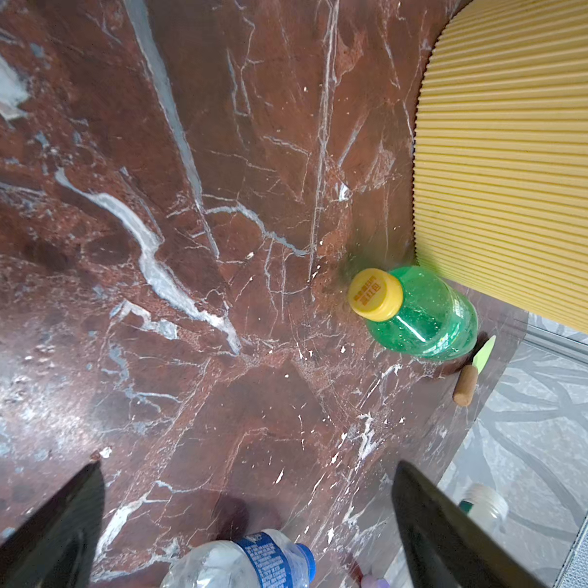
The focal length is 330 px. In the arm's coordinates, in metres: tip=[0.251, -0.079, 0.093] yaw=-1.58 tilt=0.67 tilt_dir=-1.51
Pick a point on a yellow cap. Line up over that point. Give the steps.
Yellow cap: at (376, 295)
Spot straight below the gripper: (130, 346)
Offset right in the picture ≈ 0.139 m
Offset up in the picture ≈ -0.001 m
Picture right, in the arm's axes = (cos(yaw), sin(yaw)) = (cos(-1.58), sin(-1.58)) = (-0.009, -1.000)
Picture up, in the arm's axes = (-sin(yaw), cos(yaw)) = (1.000, -0.009)
Move = offset right · picture right + offset up · picture up = 0.139 · (-0.009, -1.000) + (-0.001) · (1.000, -0.009) = (-0.002, -0.139) m
Goal = tip + move = (0.251, -0.079) + (-0.002, -0.139) = (0.249, -0.218) m
Length of the move = √((-0.002)² + (-0.139)²) = 0.139 m
Lined up before the move (within 0.02 m)? 0.139 ≥ 0.02, so no
